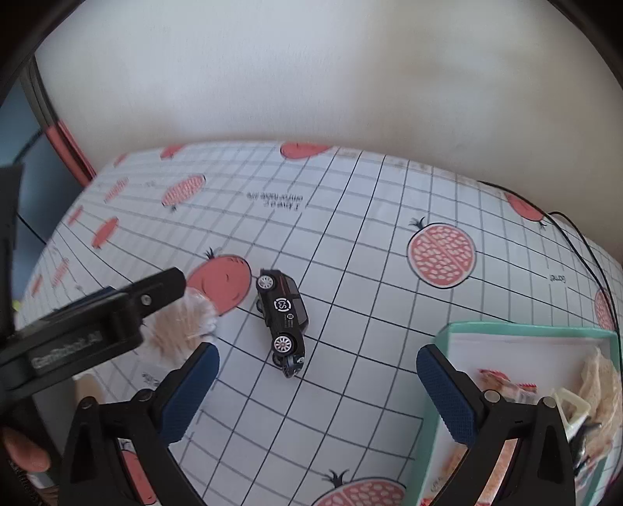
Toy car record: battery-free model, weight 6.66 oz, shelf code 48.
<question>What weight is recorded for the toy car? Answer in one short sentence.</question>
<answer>The toy car's recorded weight is 6.66 oz.</answer>
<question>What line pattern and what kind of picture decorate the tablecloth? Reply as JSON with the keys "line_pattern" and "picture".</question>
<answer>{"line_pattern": "grid", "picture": "red fruit"}</answer>
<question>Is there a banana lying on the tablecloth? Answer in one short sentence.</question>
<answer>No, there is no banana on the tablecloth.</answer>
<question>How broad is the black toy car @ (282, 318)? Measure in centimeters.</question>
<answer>2.8 centimetres.</answer>
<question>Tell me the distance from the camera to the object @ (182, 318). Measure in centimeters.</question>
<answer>15.3 centimetres.</answer>
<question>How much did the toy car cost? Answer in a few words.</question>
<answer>The photo can't tell.</answer>
